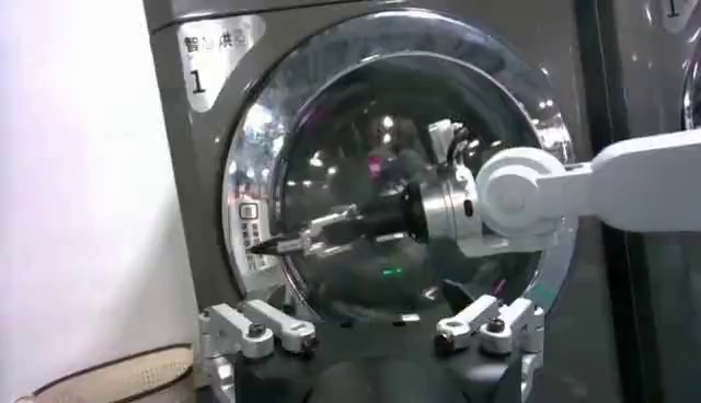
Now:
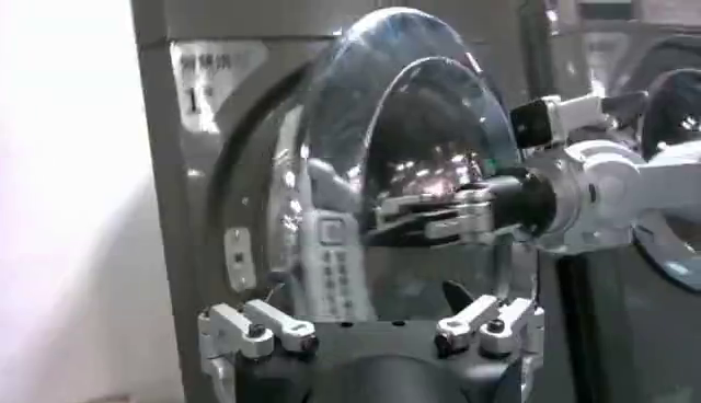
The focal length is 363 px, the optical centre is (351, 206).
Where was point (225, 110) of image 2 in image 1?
[227, 87]
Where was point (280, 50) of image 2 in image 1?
[281, 23]
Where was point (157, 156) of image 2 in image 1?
[169, 134]
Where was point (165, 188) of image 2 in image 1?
[177, 165]
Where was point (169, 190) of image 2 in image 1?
[180, 166]
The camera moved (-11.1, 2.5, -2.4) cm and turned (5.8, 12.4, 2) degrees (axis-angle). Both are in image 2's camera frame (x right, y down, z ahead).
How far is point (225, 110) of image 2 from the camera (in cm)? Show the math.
Same point in image 1: (227, 87)
Lens distortion: small
With the camera's turn undone = (227, 87) rotated by (-5.8, -12.4, -2) degrees = (132, 122)
Parallax in x = 132 - 225 = -93 px
Pixels from centre = 132 - 351 = -219 px
Depth = (focal length * move right - pixels from centre * move ahead) / parallax = (363 * (-11.1) - (-219) * (-2.4)) / (-93) = (-4029.3 - 525.6) / (-93) = -4554.9 / (-93) = 49.0 cm
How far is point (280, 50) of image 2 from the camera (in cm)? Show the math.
Same point in image 1: (281, 23)
Lens distortion: small
With the camera's turn undone = (281, 23) rotated by (-5.8, -12.4, -2) degrees = (194, 60)
Parallax in x = 194 - 280 = -86 px
Pixels from centre = 194 - 351 = -157 px
Depth = (focal length * move right - pixels from centre * move ahead) / parallax = (363 * (-11.1) - (-157) * (-2.4)) / (-86) = (-4029.3 - 376.8) / (-86) = -4406.1 / (-86) = 51.2 cm
